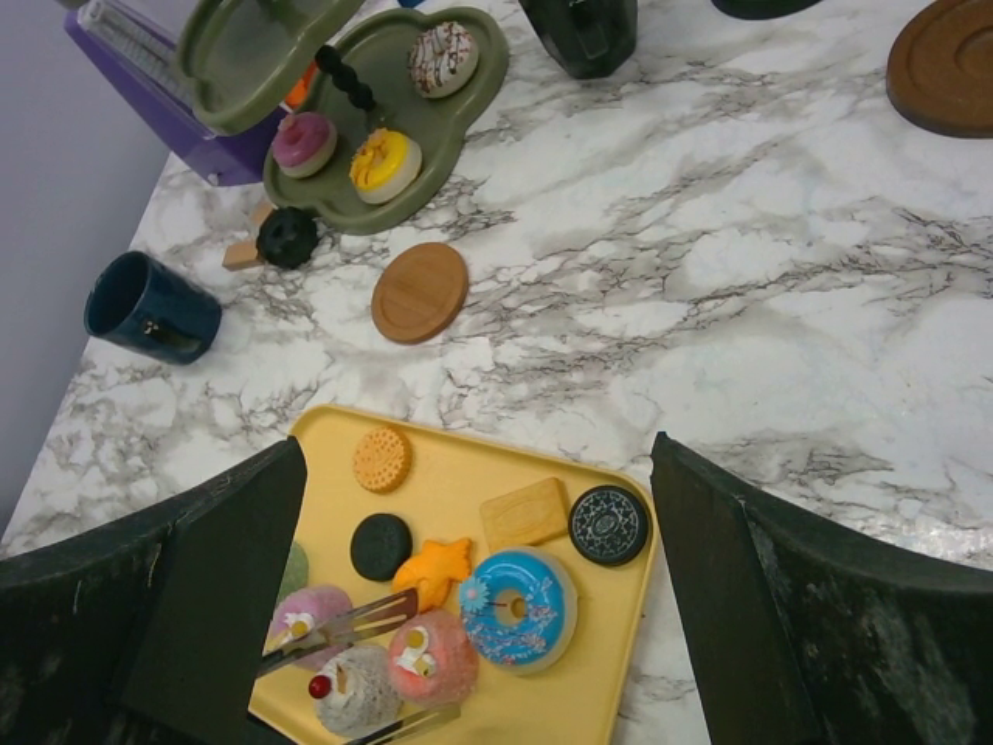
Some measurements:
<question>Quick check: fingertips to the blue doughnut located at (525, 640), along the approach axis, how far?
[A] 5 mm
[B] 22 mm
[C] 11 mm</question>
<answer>B</answer>
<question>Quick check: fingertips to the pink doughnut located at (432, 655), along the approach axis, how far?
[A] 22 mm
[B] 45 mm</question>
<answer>A</answer>
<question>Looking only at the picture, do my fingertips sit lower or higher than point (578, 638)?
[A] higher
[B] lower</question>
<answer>A</answer>
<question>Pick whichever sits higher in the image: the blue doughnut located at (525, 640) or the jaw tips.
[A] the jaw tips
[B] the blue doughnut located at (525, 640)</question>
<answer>A</answer>
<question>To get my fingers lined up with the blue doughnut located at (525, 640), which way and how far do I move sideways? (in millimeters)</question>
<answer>right 20 mm</answer>
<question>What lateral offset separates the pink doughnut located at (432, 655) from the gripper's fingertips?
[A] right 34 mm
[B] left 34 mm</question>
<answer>B</answer>
